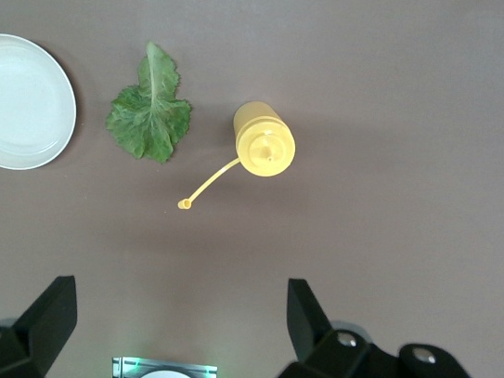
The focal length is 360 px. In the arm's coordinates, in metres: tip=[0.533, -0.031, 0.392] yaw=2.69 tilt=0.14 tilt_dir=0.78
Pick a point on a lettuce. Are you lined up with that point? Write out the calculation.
Lettuce: at (150, 113)
Going straight down, the gripper lands at: (211, 132)
Offset right in the image ≈ -0.087 m
Offset up in the image ≈ 0.032 m
Image right, in the arm's axes = (cos(yaw), sin(yaw)) = (cos(2.69), sin(2.69)) = (-0.900, 0.436)
Image up, in the arm's axes = (-sin(yaw), cos(yaw)) = (-0.436, -0.900)
Move = offset right × image right + offset up × image up = -0.087 × (-0.900, 0.436) + 0.032 × (-0.436, -0.900) = (0.064, -0.067) m
Target = tip + move = (0.533, -0.031) + (0.064, -0.067) = (0.597, -0.098) m
Length of the move = √(0.064² + (-0.067)²) = 0.093 m
Lined up (within 0.02 m)? 0.093 ≥ 0.02, so no
